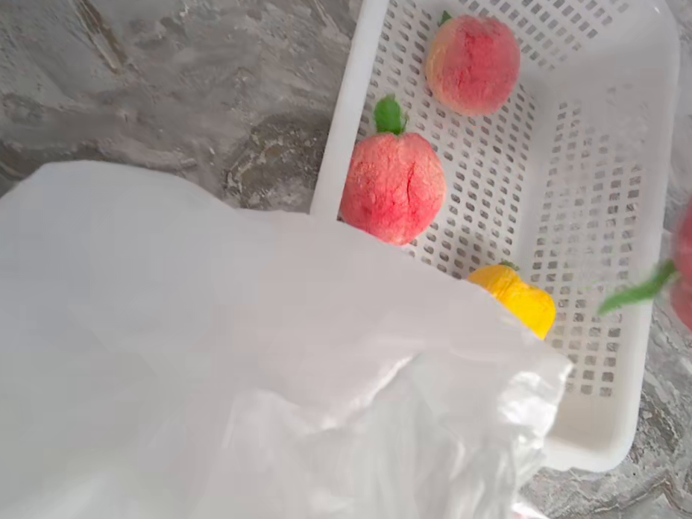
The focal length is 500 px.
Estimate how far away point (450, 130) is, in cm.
41.3
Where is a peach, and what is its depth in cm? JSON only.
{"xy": [474, 56], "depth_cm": 36.0}
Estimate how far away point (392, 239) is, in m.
0.33
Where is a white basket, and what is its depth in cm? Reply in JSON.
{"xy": [553, 168], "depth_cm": 46.9}
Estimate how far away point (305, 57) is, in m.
0.35
